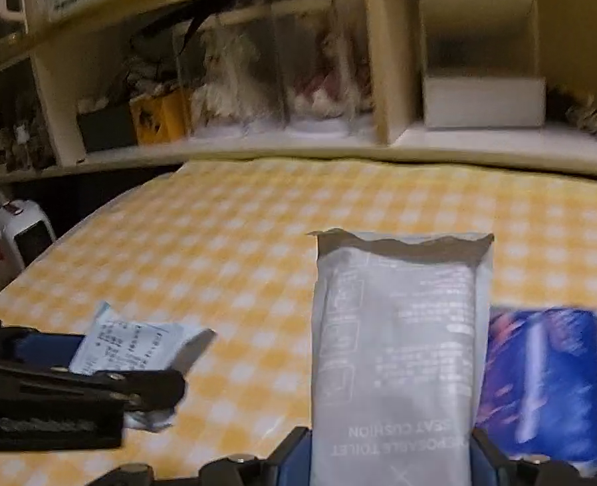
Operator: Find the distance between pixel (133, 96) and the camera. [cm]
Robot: 89.7 cm.
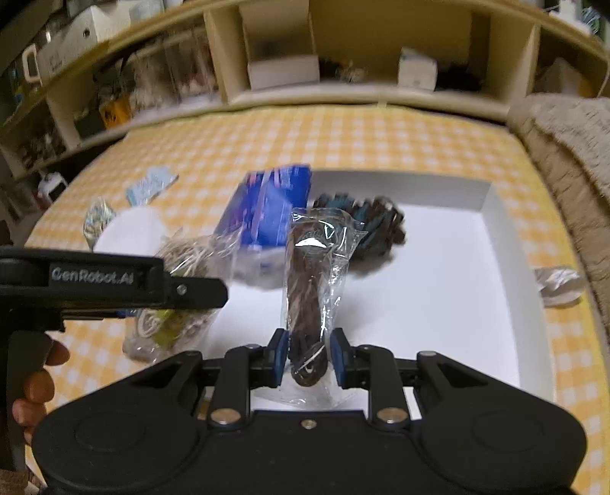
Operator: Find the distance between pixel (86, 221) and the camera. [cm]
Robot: 31.6 cm.
